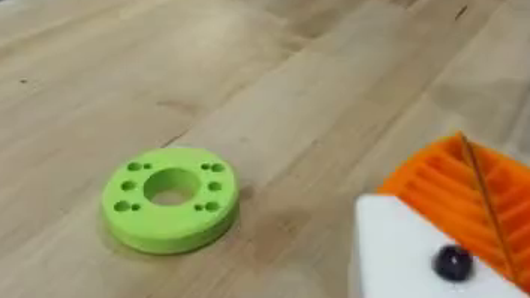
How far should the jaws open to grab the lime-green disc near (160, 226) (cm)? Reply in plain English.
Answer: Approximately 8.7 cm.
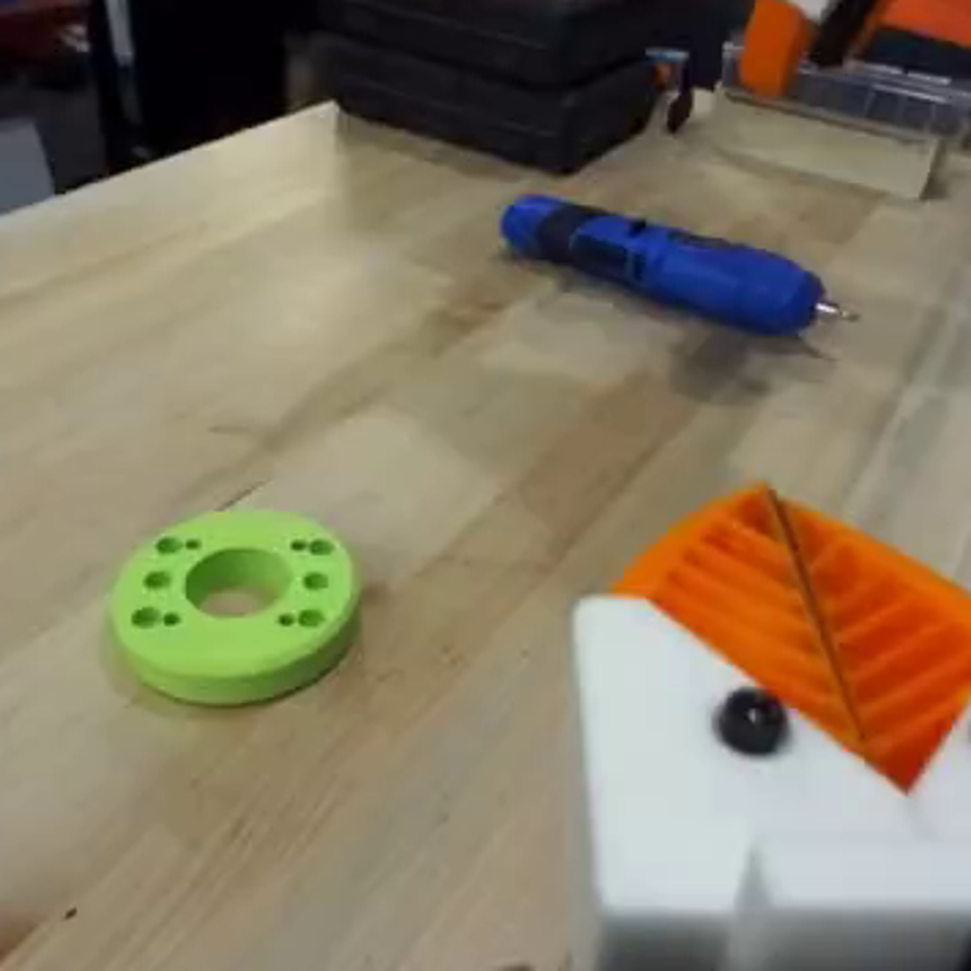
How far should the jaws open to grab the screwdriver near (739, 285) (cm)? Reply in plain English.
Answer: Approximately 4.4 cm.
